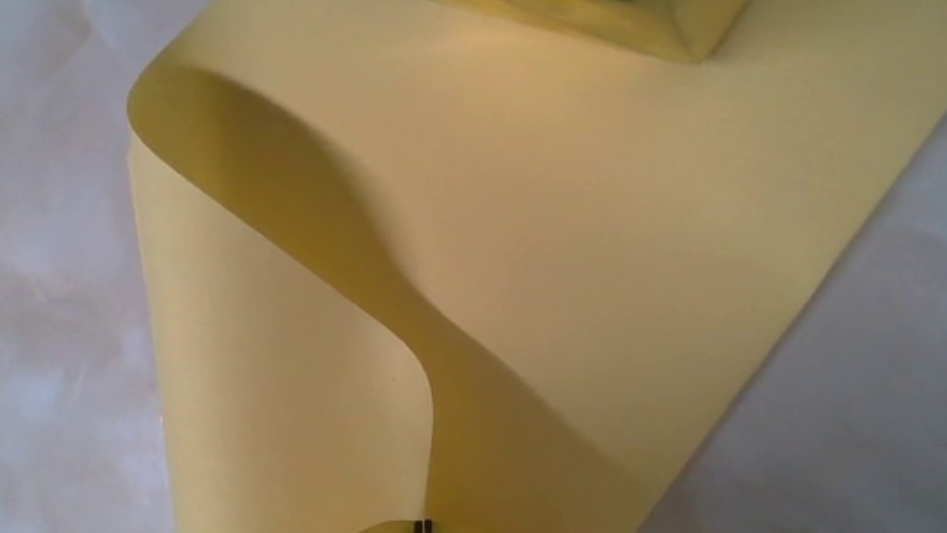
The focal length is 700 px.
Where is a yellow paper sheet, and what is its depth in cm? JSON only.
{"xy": [582, 230], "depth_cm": 9.6}
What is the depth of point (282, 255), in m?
0.11
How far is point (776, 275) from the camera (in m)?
0.09
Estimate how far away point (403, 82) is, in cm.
10.4
